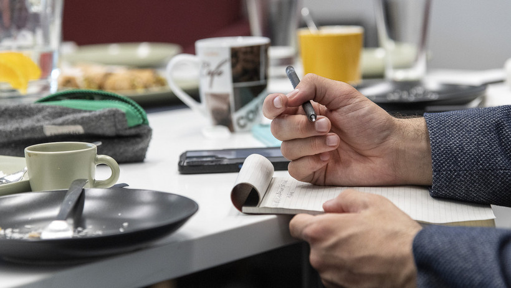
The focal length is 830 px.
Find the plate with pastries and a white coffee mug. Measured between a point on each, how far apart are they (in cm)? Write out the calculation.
Plate with pastries: pixel (123, 81), depth ≈ 110.4 cm
White coffee mug: pixel (227, 80), depth ≈ 92.1 cm
Difference across the image ≈ 14.5 cm
Depth difference = 110.4 − 92.1 = 18.3 cm
Distance = √(difference across the image² + depth difference²) = √(14.5² + 18.3²) = 23.3 cm
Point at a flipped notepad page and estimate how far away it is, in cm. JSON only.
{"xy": [317, 196], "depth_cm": 69.4}
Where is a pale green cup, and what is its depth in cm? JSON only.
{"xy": [66, 166], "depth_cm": 67.5}
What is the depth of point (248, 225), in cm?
63.7
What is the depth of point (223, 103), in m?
0.933
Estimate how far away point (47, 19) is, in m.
1.035
